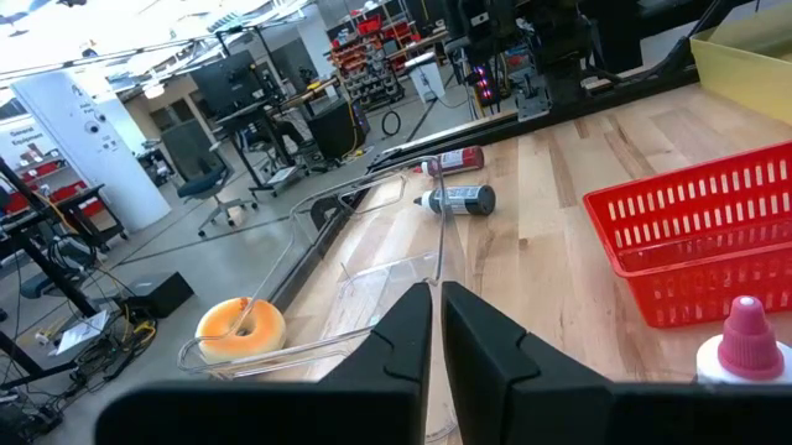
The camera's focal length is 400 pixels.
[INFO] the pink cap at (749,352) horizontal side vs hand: right
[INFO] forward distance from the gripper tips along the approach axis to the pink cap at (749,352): 0.012 m
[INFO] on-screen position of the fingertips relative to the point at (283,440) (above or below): above
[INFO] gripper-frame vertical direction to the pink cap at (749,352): down
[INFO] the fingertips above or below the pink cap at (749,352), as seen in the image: above
